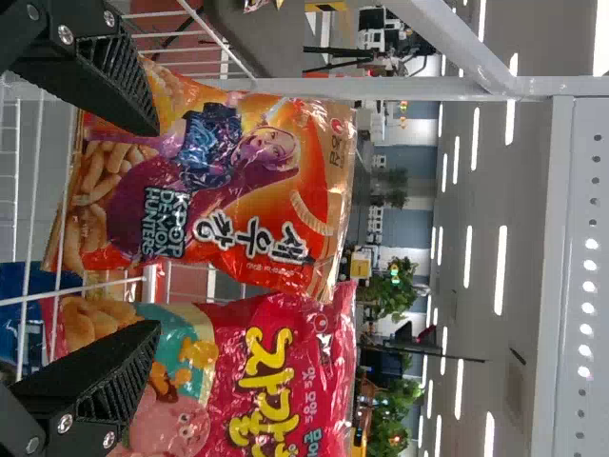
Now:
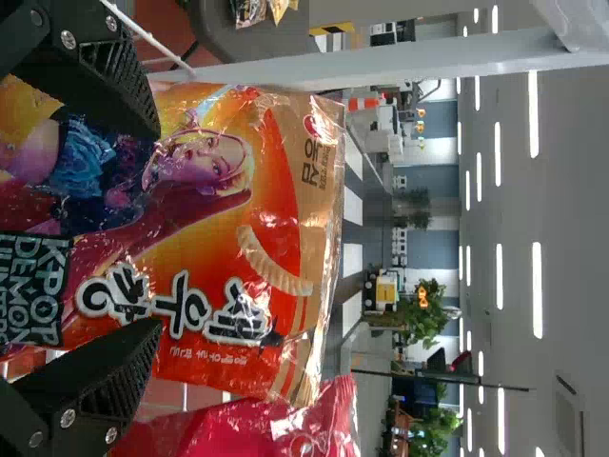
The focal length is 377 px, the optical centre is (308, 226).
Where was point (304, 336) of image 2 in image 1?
[327, 261]
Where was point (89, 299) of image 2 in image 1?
[200, 231]
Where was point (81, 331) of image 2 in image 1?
[196, 250]
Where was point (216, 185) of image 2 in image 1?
[276, 163]
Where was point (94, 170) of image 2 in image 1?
[204, 151]
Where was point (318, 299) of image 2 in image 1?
[336, 238]
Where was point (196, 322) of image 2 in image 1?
[264, 248]
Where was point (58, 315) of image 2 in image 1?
[183, 239]
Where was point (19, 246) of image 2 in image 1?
[162, 195]
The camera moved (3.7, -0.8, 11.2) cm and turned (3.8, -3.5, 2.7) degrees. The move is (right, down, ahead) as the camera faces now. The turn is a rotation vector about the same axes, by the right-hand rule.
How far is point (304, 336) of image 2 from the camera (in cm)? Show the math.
In image 1: (327, 261)
Lens distortion: small
Corrected for the turn = (327, 261) rotated by (-3.8, 3.5, -2.7) degrees = (353, 285)
Disparity in y = 285 − 336 = -51 px
Pixels from centre = 285 − 226 = 59 px
Depth = (focal length × move down − pixels from centre × move ahead) ÷ disparity = (377 × (-0.8) − 59 × 11.2) ÷ (-51) = (-301.6 − 660.8) ÷ (-51) = -962.4 ÷ (-51) = 18.9 cm
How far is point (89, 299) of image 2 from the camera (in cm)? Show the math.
In image 1: (200, 231)
Lens distortion: small
Corrected for the turn = (200, 231) rotated by (-3.8, 3.5, -2.7) degrees = (225, 260)
Disparity in x = 225 − 89 = 136 px
Pixels from centre = 225 − 308 = -83 px
Depth = (focal length × move right − pixels from centre × move ahead) ÷ disparity = (377 × 3.7 − (-83) × 11.2) ÷ 136 = (1394.9 − (-929.6)) ÷ 136 = 2324.5 ÷ 136 = 17.1 cm
